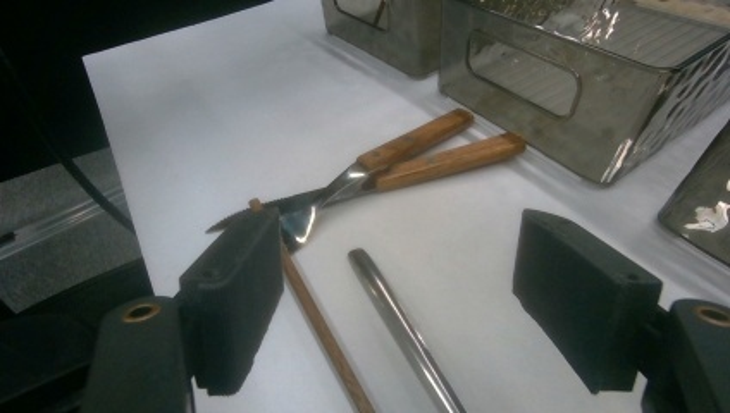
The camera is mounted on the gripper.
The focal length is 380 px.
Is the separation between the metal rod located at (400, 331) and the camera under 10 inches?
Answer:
yes
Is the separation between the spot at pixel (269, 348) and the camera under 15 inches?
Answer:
yes
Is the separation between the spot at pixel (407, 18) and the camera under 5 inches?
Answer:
no
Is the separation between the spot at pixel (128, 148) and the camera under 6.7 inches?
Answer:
no
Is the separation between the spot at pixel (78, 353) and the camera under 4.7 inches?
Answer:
no
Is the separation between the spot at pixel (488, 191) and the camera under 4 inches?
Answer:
no
